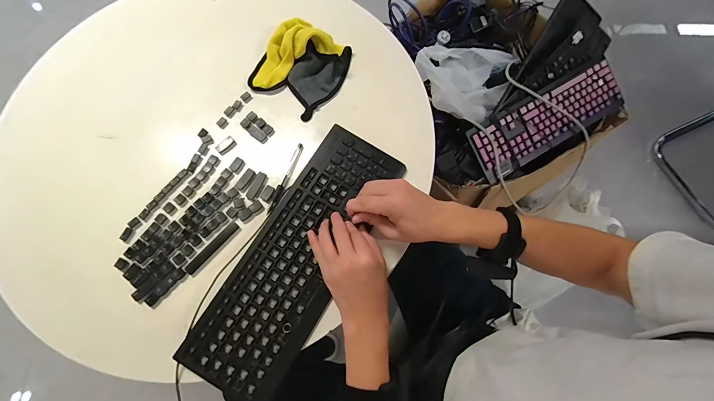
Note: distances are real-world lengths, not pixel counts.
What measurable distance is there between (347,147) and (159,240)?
1.090ft

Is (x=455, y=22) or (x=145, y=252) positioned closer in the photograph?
(x=145, y=252)

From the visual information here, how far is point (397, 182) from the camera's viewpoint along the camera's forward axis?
43.0cm

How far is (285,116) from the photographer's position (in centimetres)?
55.0

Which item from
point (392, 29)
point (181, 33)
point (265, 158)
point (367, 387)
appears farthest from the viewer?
point (392, 29)

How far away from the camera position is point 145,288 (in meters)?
0.459

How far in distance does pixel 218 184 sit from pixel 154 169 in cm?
15.8

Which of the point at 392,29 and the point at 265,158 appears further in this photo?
the point at 392,29

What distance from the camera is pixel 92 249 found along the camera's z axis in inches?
18.99

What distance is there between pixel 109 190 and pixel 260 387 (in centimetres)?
41.5

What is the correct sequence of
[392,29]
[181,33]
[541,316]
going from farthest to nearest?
[541,316] → [392,29] → [181,33]

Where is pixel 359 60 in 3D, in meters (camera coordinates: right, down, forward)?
(0.004, -0.266, 0.579)

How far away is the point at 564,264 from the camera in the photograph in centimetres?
42.6

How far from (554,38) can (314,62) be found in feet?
2.606

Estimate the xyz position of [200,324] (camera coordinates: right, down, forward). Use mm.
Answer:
(-222, 177, 434)

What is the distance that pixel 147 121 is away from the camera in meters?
0.571

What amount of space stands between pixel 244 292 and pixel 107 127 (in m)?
0.401

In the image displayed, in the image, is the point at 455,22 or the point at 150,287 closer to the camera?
the point at 150,287

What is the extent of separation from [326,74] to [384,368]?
0.488m

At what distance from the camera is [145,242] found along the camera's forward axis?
478mm

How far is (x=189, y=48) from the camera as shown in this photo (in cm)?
60.7

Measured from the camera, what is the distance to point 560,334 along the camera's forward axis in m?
0.477

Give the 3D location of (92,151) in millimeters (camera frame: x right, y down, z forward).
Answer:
(-462, -85, 532)
